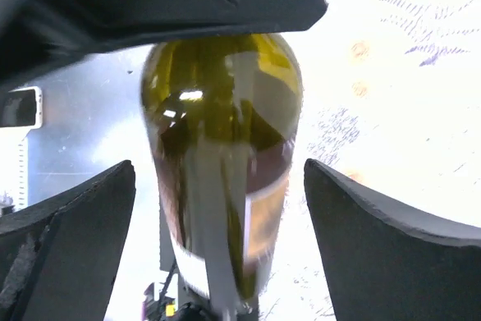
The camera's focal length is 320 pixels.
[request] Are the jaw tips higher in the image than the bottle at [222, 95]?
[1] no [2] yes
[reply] 1
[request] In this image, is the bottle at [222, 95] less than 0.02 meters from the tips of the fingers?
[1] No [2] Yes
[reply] 1
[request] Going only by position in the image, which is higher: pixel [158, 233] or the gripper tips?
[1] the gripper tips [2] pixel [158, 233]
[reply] 1
